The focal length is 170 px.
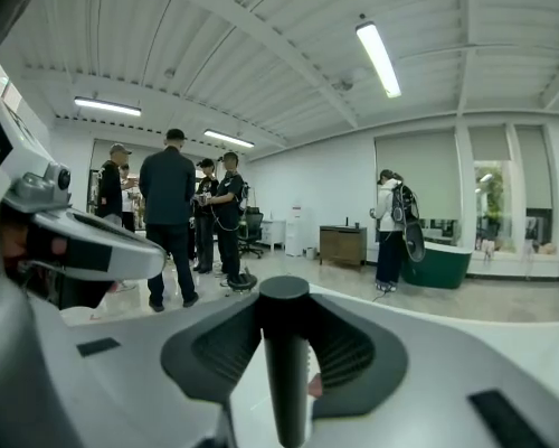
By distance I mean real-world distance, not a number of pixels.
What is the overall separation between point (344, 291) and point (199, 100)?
3755mm

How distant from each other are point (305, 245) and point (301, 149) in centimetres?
241.0

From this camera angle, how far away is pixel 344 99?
2.232 metres

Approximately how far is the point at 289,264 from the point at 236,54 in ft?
11.030

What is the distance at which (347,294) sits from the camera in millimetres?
1984

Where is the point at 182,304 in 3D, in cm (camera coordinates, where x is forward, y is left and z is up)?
(162.9, 104.1, -87.5)

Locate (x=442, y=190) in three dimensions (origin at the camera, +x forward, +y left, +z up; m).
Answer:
(2.144, -2.769, 0.506)

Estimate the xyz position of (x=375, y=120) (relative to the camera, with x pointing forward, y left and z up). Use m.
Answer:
(2.536, -1.783, 1.908)

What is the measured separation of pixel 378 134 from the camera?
108.30 inches

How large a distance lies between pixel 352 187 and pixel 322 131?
1.419 m

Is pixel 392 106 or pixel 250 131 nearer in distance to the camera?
pixel 392 106

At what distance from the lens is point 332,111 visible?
8.657ft

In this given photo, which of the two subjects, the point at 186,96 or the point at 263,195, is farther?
the point at 263,195

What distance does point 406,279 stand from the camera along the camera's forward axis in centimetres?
208.8

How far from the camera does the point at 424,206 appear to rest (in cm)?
239.6

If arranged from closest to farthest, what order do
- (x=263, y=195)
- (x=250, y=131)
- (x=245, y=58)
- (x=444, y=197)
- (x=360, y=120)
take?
(x=245, y=58) → (x=444, y=197) → (x=360, y=120) → (x=250, y=131) → (x=263, y=195)

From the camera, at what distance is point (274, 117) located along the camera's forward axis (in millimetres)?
2965

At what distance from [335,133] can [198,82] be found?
2729 millimetres

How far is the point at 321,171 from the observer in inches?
144.76

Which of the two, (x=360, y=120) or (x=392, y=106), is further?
(x=360, y=120)

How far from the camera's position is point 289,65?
5.364ft

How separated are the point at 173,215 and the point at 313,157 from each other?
11.034ft

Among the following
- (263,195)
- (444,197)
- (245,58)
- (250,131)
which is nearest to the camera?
(245,58)
